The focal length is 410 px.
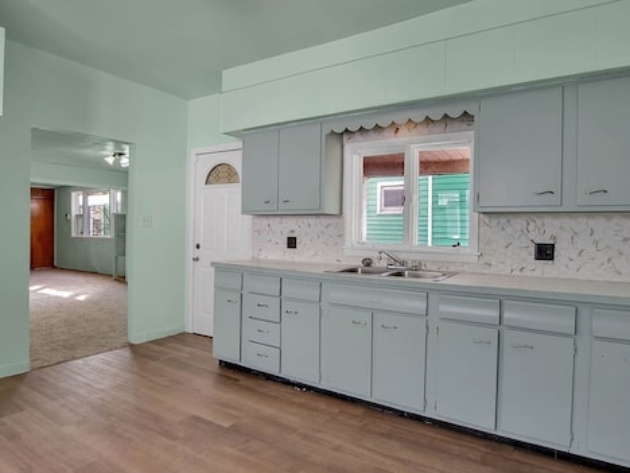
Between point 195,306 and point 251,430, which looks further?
point 195,306

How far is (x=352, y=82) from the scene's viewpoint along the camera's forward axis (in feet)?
10.4

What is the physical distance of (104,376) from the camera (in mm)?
3485

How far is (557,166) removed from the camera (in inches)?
97.7

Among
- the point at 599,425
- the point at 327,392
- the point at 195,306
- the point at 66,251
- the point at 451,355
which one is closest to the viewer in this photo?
the point at 599,425

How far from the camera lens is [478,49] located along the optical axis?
2.64 meters

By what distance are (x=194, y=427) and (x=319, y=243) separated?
6.21 ft

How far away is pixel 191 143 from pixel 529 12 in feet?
12.1

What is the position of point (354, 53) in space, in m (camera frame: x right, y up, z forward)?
(0.31, 1.42, 3.17)

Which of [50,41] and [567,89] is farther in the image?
[50,41]

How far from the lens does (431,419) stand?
269cm

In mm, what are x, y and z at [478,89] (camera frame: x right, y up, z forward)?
(1061, 951, 2645)

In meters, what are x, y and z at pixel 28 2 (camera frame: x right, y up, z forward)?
(-1.93, 1.58, 2.81)

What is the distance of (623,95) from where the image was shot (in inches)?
90.3

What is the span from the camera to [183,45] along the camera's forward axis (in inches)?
134

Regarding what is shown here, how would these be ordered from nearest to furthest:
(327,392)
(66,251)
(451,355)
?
(451,355), (327,392), (66,251)

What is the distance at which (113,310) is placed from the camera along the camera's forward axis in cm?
617

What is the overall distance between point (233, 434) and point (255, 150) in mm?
2421

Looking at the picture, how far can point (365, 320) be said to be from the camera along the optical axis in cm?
290

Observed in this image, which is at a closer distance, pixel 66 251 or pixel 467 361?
pixel 467 361

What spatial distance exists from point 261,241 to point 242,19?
2108 millimetres

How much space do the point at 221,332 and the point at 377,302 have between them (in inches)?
62.6

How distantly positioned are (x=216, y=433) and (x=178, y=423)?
29cm
